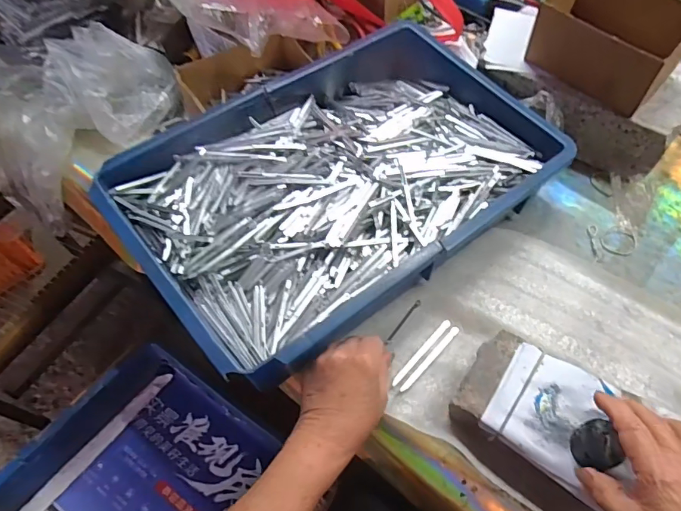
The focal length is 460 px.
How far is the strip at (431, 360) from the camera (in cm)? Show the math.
Edges: (457, 327), (400, 392)
True size ≈ 8.5 cm
Size in pixels = sqrt((457 - 400)^2 + (392 - 327)^2) = 86 px
Depth = focal length * true size / size in pixels = 460 * 8.5 / 86 = 45.5 cm
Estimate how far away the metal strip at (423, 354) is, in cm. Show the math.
Edges: (450, 321), (392, 386)
True size ≈ 8.6 cm
Size in pixels = sqrt((450 - 392)^2 + (386 - 321)^2) = 87 px
Depth = focal length * true size / size in pixels = 460 * 8.6 / 87 = 45.5 cm
